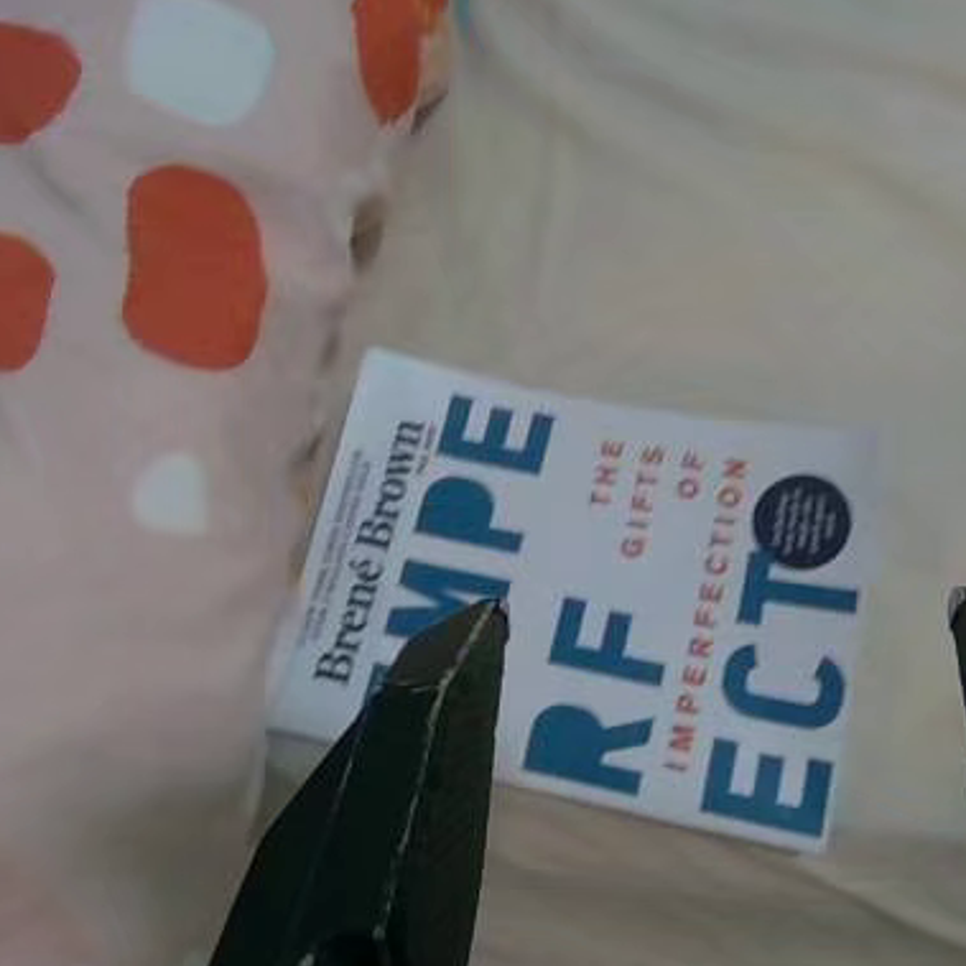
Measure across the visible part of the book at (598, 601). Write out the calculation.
Real span ≈ 18.6 cm
Opposite edges: (309, 553), (857, 644)
Span in pixels = √((857 - 309)² + (644 - 553)²) = 556 px
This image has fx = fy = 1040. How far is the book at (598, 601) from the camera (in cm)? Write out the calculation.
Depth = focal length · real span / span in pixels = 1040 · 18.6 / 556 = 34.8 cm
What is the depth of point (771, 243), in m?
0.454
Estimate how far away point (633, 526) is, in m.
0.356
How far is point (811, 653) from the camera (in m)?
0.340
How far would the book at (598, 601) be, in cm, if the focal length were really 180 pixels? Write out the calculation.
Depth = focal length · real span / span in pixels = 180 · 18.6 / 556 = 6.0 cm
